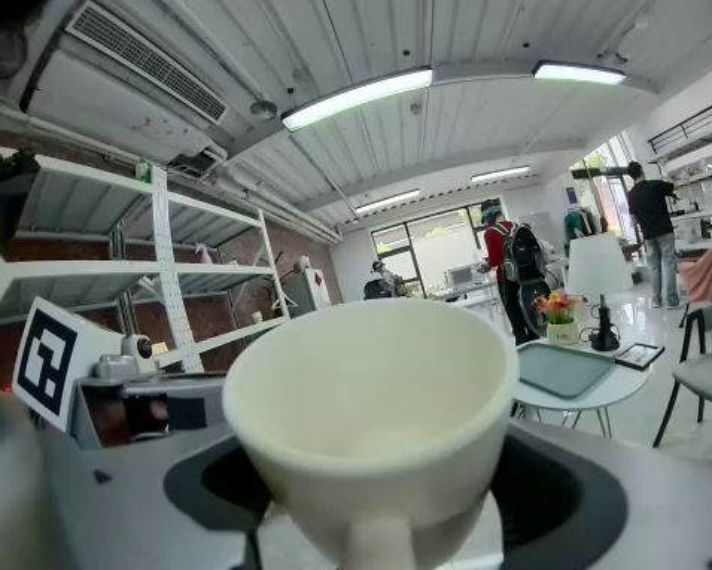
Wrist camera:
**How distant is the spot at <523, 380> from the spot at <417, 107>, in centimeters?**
281.9 cm

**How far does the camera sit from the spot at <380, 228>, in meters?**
5.096 m

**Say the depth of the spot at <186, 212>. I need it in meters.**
1.299 m

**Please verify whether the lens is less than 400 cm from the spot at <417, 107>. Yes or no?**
yes

